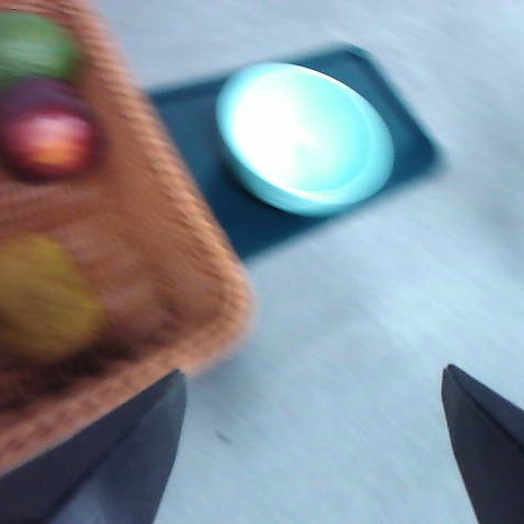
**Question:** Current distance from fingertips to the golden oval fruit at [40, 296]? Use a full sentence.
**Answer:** The straight-line distance between the gripper tips and the golden oval fruit at [40, 296] is 19 cm.

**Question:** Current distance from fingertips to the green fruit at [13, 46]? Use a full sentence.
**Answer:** The straight-line distance between the gripper tips and the green fruit at [13, 46] is 31 cm.

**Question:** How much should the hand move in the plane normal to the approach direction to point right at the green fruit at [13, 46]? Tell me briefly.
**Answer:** Move the gripper 19 cm left and 9 cm up.

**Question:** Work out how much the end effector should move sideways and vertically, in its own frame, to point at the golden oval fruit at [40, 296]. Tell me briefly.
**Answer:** Move 14 cm left and 3 cm down.

